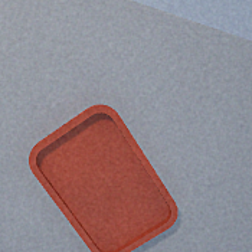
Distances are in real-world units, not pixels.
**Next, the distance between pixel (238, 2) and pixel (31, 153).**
about 84.2 centimeters

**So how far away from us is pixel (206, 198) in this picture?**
about 36.0 centimeters

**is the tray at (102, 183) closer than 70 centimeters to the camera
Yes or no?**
yes

